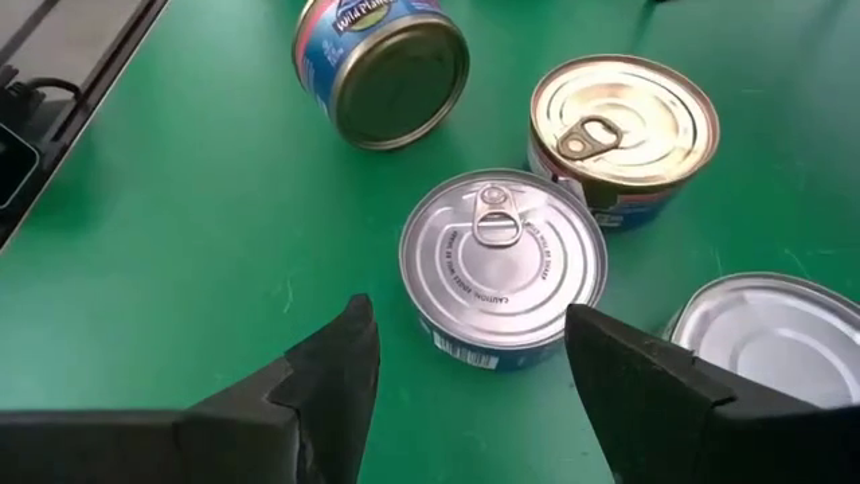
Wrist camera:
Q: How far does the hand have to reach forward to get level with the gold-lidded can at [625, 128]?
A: Something like 0.114 m.
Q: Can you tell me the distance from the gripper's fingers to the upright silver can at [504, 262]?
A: About 0.078 m from the upright silver can at [504, 262].
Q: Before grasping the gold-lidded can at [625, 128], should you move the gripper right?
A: yes
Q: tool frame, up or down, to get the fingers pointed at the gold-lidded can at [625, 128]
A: In the gripper frame, the vertical direction toward the gold-lidded can at [625, 128] is up.
